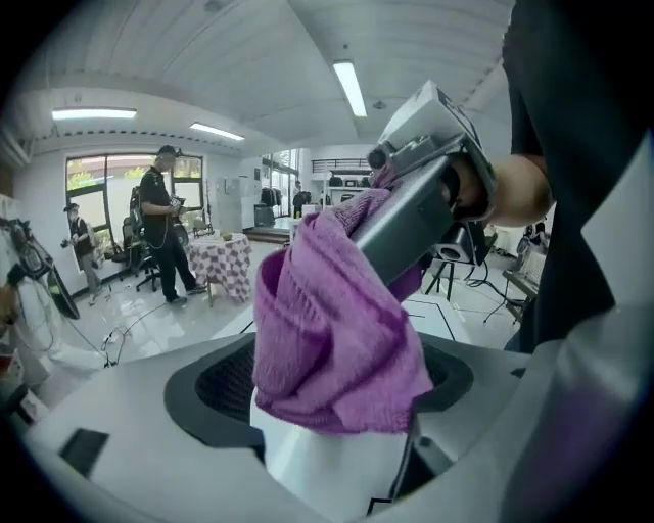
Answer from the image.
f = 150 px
[request] What's the z-distance of the spot at (304,165) from the camera?
[reply] 4.90 m
[request] How far does the spot at (231,155) lie from the point of view of this shot?
[reply] 4.02 m
[request] farther from camera: the spot at (376,129) than the spot at (224,180)? Reply YES or NO.
[reply] NO
